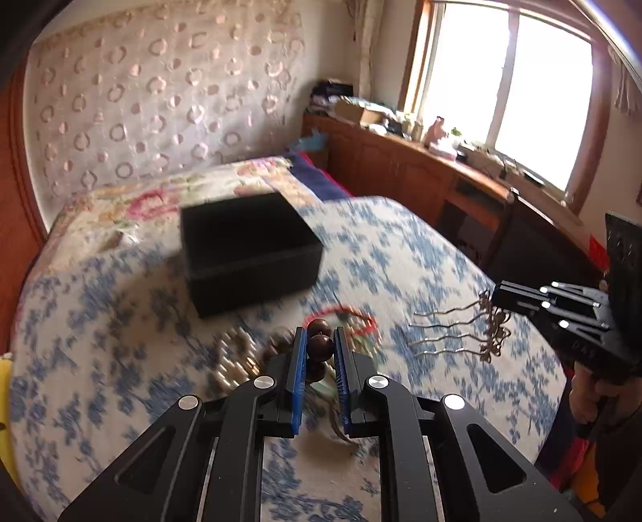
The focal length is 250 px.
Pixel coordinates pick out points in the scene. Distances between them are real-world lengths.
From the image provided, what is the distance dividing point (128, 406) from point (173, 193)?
1.09 meters

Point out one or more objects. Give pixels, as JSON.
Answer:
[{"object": "dark wooden bead bracelet", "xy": [319, 345]}]

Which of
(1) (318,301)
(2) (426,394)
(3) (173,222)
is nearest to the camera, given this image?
(2) (426,394)

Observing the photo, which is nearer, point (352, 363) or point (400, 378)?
point (352, 363)

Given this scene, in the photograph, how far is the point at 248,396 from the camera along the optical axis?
65 millimetres

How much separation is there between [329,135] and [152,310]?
1.95m

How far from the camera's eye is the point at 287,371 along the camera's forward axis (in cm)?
8.3

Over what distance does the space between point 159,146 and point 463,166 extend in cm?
213.1

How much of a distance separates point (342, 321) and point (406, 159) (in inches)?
54.28

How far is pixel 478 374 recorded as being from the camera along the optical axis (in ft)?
0.68

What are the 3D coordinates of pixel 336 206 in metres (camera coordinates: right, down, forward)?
(0.026, -0.112, 0.409)

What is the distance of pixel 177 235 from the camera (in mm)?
298

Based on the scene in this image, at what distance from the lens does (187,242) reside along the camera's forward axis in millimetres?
256

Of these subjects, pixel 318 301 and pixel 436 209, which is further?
pixel 436 209

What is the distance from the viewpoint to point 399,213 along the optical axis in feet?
1.42

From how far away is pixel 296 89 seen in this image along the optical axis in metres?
1.72

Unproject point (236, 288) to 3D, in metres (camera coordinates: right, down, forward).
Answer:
(-0.074, 0.013, 0.208)

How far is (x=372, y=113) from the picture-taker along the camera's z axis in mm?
1471
